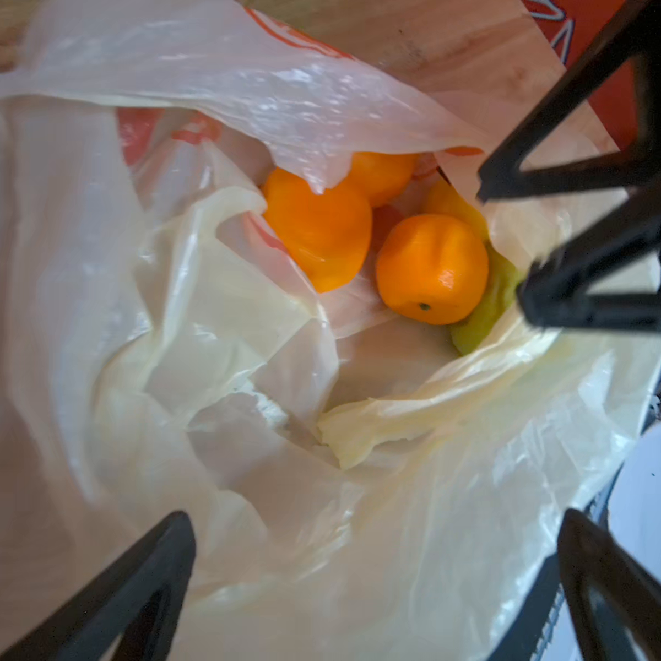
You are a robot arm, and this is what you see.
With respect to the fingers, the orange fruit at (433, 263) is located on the right.
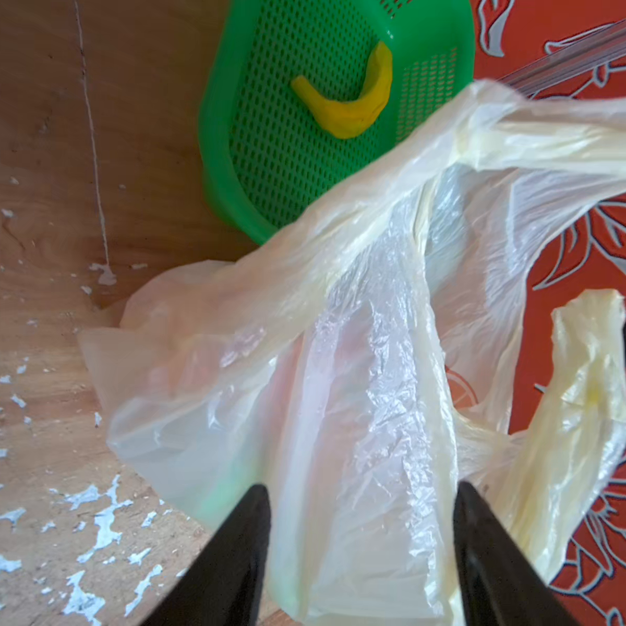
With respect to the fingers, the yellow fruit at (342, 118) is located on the left.
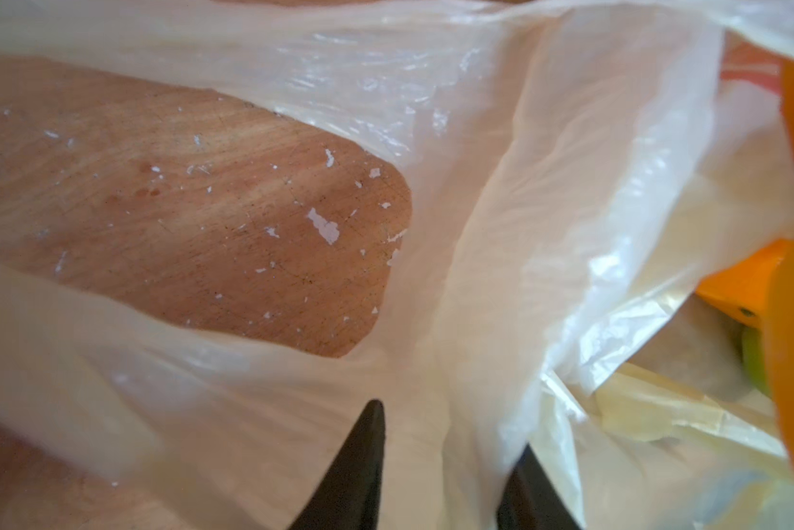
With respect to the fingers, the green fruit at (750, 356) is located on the right.
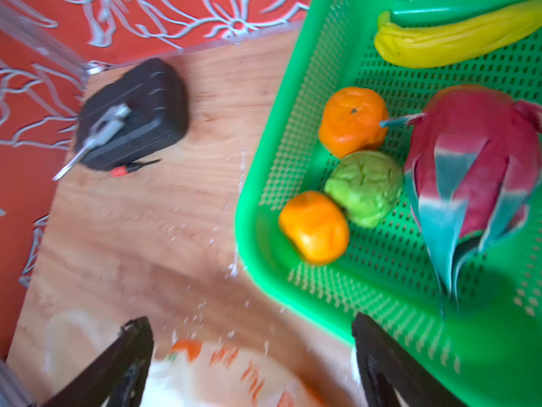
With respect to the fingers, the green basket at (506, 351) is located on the right.
